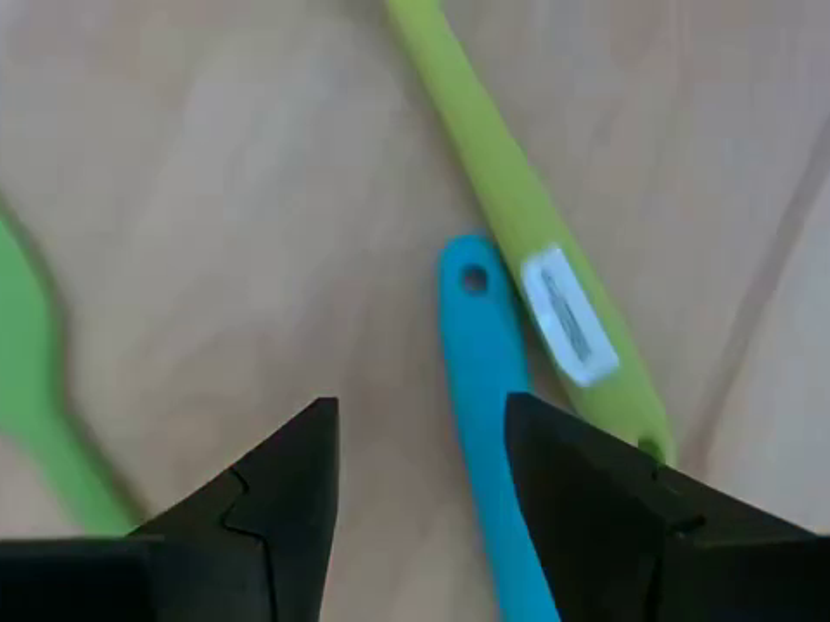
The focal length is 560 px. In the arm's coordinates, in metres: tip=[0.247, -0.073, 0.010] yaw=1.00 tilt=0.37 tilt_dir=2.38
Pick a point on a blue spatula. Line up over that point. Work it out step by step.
Blue spatula: pixel (491, 434)
Where the gripper would land: (403, 400)
Error right in the image ≈ 0.018 m
Error up in the image ≈ -0.008 m
Image right, in the arm's axes = (cos(yaw), sin(yaw)) = (cos(1.00), sin(1.00)) = (0.540, 0.841)
Image up, in the arm's axes = (-sin(yaw), cos(yaw)) = (-0.841, 0.540)
Move = error right × image right + error up × image up = 0.018 × (0.540, 0.841) + (-0.008) × (-0.841, 0.540) = (0.016, 0.011) m
Goal = tip + move = (0.247, -0.073) + (0.016, 0.011) = (0.263, -0.062) m
Length of the move = √(0.016² + 0.011²) = 0.019 m
Already lined up (within 0.02 m)? 0.019 < 0.02, so yes
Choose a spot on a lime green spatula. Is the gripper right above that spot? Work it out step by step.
Lime green spatula: pixel (535, 285)
Where the gripper would land: (403, 400)
Error right in the image ≈ 0.026 m
Error up in the image ≈ 0.025 m
Image right, in the arm's axes = (cos(yaw), sin(yaw)) = (cos(1.00), sin(1.00)) = (0.540, 0.841)
Image up, in the arm's axes = (-sin(yaw), cos(yaw)) = (-0.841, 0.540)
Move = error right × image right + error up × image up = 0.026 × (0.540, 0.841) + 0.025 × (-0.841, 0.540) = (-0.007, 0.035) m
Goal = tip + move = (0.247, -0.073) + (-0.007, 0.035) = (0.240, -0.038) m
Length of the move = √((-0.007)² + 0.035²) = 0.036 m
Lined up (within 0.02 m)? 0.036 ≥ 0.02, so no
